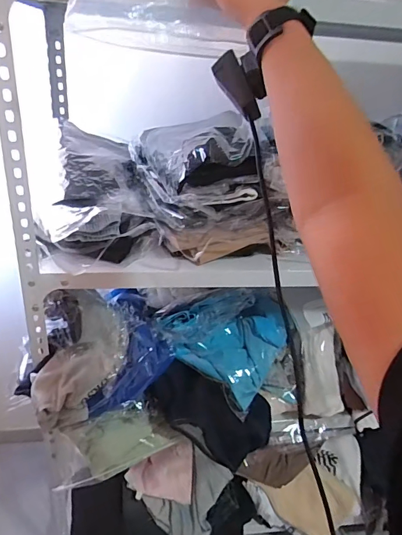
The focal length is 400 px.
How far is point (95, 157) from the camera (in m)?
0.751
